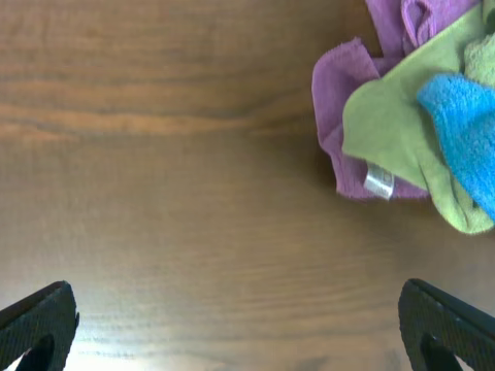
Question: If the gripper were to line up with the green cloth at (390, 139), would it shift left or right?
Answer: Hmm, right.

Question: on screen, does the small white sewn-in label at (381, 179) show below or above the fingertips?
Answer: In the 2D image, the small white sewn-in label at (381, 179) is above the fingertips.

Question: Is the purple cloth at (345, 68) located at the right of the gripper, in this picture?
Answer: Yes.

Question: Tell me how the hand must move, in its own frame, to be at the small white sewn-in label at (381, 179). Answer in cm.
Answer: Move 11.3 centimetres right, 3.2 centimetres down and 16.2 centimetres forward.

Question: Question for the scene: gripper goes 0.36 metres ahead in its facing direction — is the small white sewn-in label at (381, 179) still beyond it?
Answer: No.

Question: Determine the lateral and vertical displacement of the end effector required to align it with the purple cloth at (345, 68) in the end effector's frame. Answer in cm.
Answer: To center the purple cloth at (345, 68) on the tool axis, the gripper moves 8.9 centimetres right and 4.5 centimetres up.

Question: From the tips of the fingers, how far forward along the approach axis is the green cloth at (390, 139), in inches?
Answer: That'd be 6.2 inches.

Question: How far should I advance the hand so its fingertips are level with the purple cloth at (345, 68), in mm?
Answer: Approx. 207 millimetres.

